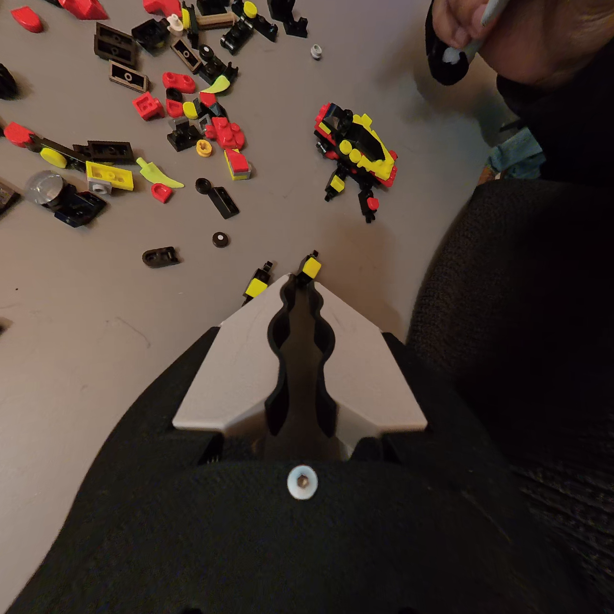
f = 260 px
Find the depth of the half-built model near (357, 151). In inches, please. 6.4 in.
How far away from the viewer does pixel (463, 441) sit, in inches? 2.4 in.
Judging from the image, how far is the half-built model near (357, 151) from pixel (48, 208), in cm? 16.1 cm.
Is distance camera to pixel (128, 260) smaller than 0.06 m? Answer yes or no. No.
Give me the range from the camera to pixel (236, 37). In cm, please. 15.4 cm.
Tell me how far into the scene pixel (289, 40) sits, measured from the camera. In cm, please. 17.8 cm.
